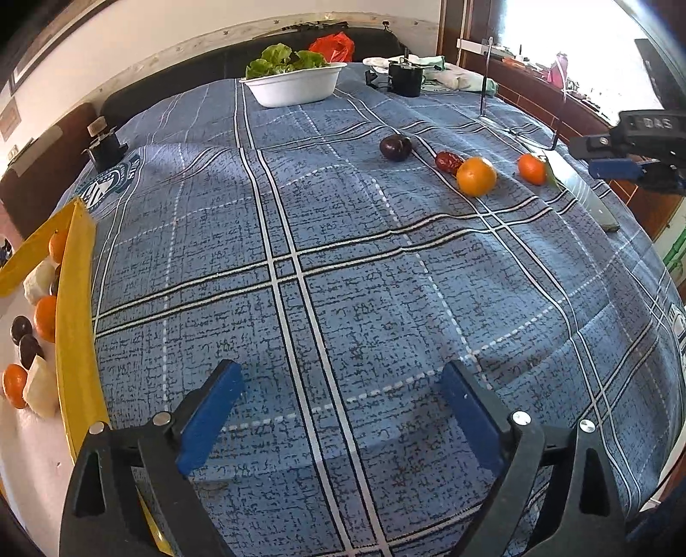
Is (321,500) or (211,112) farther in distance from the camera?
(211,112)

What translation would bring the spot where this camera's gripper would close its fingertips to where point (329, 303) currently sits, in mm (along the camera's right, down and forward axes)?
(-6, -27, 5)

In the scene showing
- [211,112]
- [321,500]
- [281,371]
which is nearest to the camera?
[321,500]

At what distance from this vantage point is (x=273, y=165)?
0.658 feet

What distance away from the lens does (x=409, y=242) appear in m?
0.158

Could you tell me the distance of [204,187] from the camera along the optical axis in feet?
0.653

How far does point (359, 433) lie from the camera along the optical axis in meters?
0.099

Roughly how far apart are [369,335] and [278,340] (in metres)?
0.045

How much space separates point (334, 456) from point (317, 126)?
0.293 meters

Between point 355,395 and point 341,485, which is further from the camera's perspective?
point 355,395

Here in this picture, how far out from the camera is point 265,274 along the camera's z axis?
147 millimetres

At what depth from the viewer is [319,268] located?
14.8cm

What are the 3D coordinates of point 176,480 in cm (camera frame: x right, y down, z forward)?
(-4.1, 4.8, 4.2)

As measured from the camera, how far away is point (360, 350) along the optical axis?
0.122 meters

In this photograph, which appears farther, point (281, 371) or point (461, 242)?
point (461, 242)

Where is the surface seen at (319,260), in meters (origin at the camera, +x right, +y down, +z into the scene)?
(-0.013, -0.016, 0.151)

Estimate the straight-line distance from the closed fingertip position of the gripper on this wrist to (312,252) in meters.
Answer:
0.063

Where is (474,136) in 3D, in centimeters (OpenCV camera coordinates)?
(16.4, -18.8, 25.5)

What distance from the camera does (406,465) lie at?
8.9cm

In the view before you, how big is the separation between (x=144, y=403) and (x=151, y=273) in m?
0.090

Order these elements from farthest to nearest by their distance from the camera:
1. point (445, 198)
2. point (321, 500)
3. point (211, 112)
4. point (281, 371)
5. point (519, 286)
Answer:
point (211, 112) > point (445, 198) > point (519, 286) > point (281, 371) > point (321, 500)

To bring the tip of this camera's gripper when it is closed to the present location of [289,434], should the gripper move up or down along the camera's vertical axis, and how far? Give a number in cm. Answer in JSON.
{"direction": "down", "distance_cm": 2.8}

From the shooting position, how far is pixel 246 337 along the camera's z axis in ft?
0.412

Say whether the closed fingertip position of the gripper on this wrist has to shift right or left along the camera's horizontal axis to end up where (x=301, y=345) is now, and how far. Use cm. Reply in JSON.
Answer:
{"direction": "left", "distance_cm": 1.9}

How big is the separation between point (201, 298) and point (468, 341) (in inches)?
5.84

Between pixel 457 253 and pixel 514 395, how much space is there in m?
0.092

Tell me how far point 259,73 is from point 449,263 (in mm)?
342
